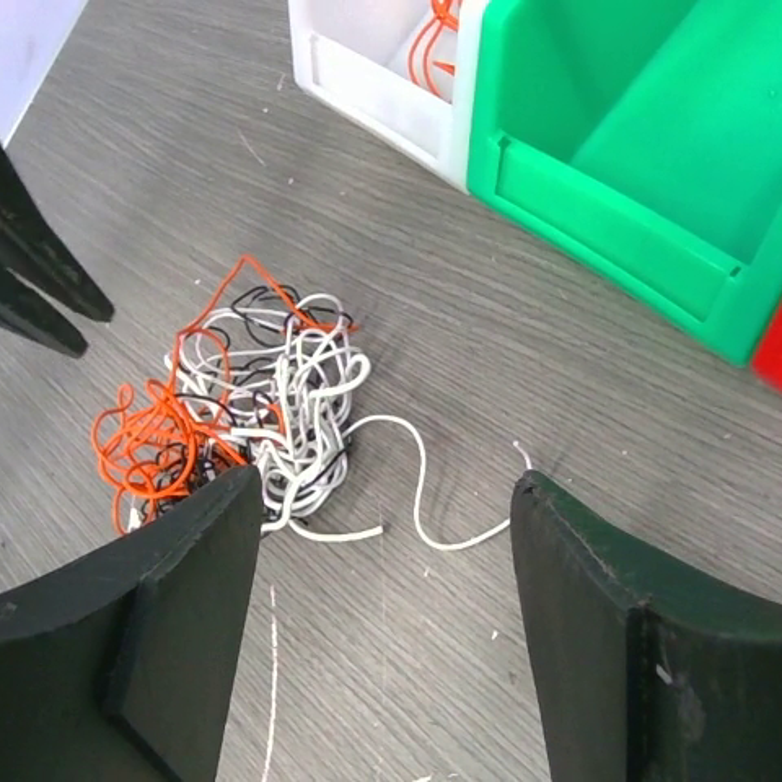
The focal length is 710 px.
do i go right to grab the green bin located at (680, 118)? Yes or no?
yes

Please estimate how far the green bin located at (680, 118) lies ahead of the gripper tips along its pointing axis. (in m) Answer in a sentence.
The fingertips would draw even with the green bin located at (680, 118) after a forward move of 0.166 metres.

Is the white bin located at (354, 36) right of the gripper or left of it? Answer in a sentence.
Aligning the TCP with the white bin located at (354, 36) requires a shift to the left.

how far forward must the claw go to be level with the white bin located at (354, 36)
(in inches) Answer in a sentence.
Projected onto the approach axis, the distance from the fingertips to the white bin located at (354, 36) comes to 9.9 inches.

